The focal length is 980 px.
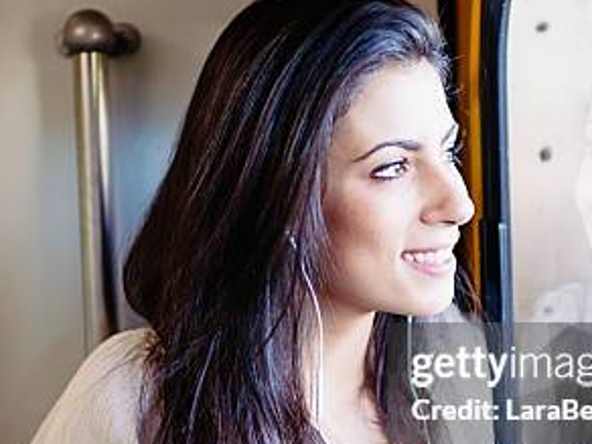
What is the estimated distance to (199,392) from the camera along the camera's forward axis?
78cm

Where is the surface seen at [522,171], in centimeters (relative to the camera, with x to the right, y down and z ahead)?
(18, -4, 79)

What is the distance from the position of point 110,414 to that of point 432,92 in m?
0.36

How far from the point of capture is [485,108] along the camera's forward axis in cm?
78

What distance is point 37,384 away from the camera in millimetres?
804

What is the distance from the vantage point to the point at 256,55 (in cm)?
78

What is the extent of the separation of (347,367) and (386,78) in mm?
232

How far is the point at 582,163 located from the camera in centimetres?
79

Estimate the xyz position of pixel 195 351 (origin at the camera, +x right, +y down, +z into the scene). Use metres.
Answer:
(-0.08, 0.10, 0.78)

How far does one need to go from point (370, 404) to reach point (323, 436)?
46 millimetres

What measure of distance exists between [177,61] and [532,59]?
287 millimetres

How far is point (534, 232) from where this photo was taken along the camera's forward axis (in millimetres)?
789

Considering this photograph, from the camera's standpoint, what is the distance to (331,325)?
30.8 inches

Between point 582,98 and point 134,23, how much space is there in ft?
1.22

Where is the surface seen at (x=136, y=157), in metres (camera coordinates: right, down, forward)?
(-0.13, -0.05, 0.80)

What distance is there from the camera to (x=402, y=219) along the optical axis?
769 mm

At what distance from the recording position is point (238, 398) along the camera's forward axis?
78cm

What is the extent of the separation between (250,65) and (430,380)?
0.96 feet
